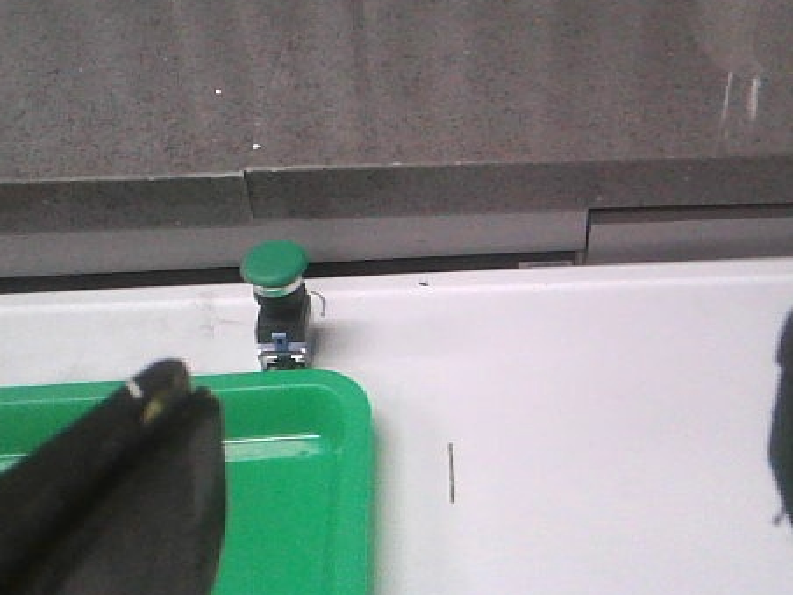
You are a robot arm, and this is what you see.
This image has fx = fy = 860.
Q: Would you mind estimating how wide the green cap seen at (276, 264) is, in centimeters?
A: roughly 4 centimeters
